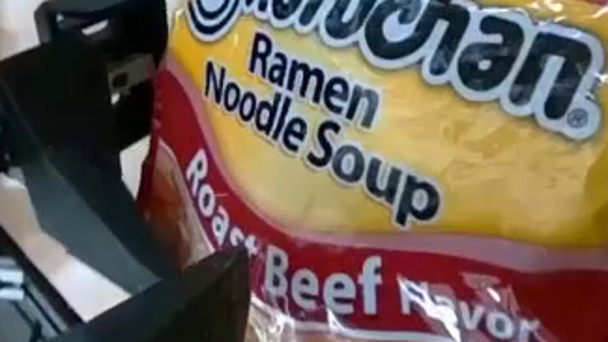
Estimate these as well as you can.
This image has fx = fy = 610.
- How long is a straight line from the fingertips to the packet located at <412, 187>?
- 22 millimetres
